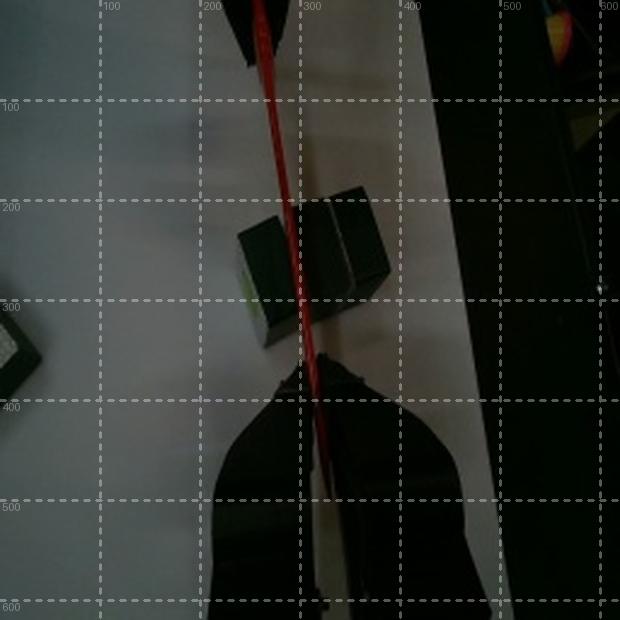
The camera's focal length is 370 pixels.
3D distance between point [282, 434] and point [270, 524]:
19 mm
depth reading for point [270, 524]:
70 mm
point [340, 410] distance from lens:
100 mm
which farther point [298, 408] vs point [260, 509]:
point [298, 408]
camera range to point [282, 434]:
88 mm
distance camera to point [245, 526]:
70 mm
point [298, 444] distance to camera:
85 mm
